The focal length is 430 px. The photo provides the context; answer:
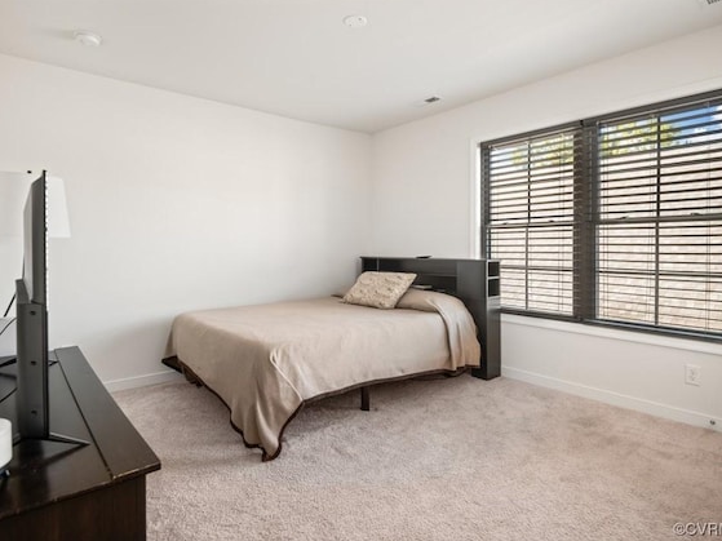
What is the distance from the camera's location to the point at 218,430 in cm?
263

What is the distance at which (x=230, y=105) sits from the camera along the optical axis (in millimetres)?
3910

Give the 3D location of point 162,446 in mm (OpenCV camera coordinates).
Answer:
(-1128, 994, 2406)

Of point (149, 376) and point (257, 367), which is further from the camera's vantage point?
point (149, 376)

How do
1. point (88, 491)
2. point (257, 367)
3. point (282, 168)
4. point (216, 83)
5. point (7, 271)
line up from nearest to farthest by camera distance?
point (88, 491) < point (257, 367) < point (7, 271) < point (216, 83) < point (282, 168)

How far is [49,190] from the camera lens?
8.24ft

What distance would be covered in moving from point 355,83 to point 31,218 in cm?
285

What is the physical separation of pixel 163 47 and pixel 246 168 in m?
1.38

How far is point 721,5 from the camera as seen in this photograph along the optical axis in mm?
2492

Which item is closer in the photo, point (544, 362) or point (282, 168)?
point (544, 362)

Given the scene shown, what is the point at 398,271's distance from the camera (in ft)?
14.7

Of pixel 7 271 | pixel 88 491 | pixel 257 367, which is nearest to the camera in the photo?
pixel 88 491

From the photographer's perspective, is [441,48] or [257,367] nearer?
[257,367]

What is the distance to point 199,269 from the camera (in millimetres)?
3776

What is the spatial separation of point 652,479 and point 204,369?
253 centimetres

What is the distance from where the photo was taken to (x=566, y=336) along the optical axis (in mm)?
3460

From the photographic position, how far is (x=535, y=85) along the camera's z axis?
3.59 metres

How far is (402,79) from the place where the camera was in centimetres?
342

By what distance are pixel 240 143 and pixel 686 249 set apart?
11.7ft

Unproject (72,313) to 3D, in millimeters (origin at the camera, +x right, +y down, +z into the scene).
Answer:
(-2154, 318, 3142)

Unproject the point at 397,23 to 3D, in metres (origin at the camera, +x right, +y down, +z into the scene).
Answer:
(0.21, -1.46, 2.58)

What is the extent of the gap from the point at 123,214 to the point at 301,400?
2156 mm

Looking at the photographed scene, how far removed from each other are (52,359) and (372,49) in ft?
8.47
